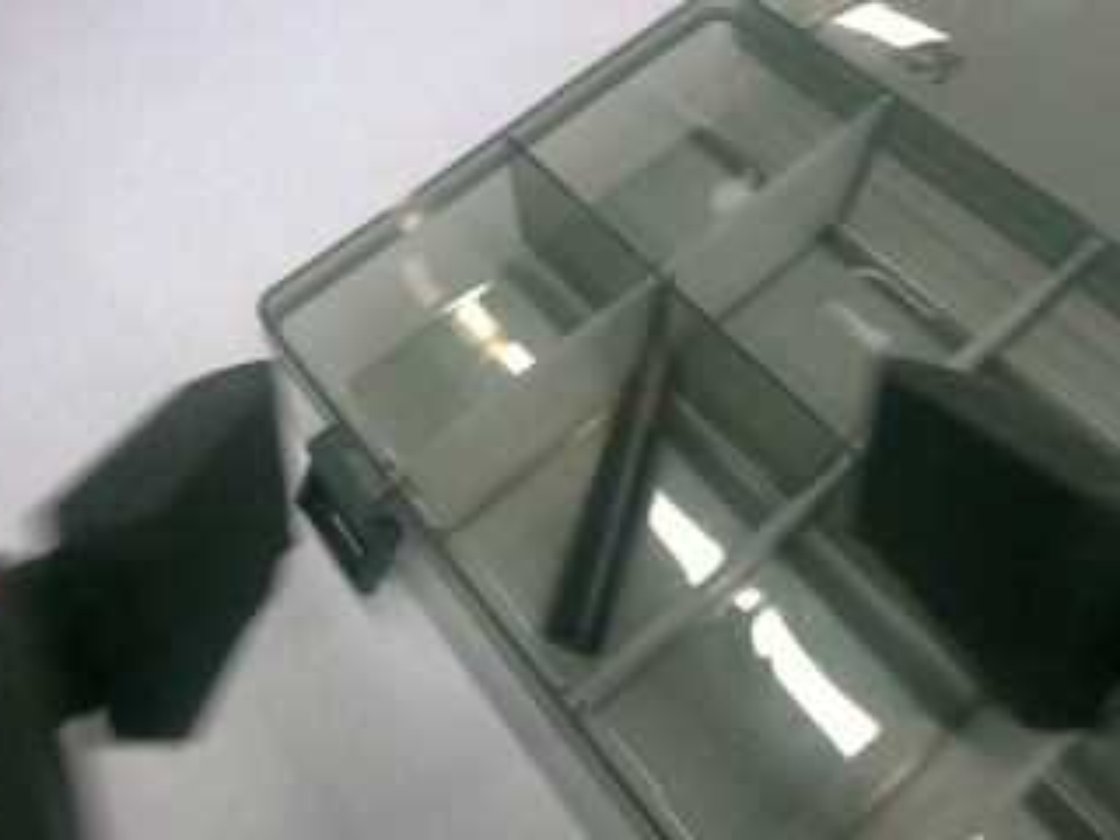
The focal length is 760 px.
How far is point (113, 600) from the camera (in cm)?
6.5
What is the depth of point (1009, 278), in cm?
17.8
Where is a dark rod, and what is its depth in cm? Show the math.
Pixel: (617, 509)
Opposite edges: (599, 462), (652, 480)
Size in the image = sqrt((652 - 599)**2 + (480 - 462)**2) = 56 px
Physical size ~ 1.2 cm
Depth = focal length * physical size / size in the image = 760 * 1.2 / 56 = 16.3 cm
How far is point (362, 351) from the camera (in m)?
0.18
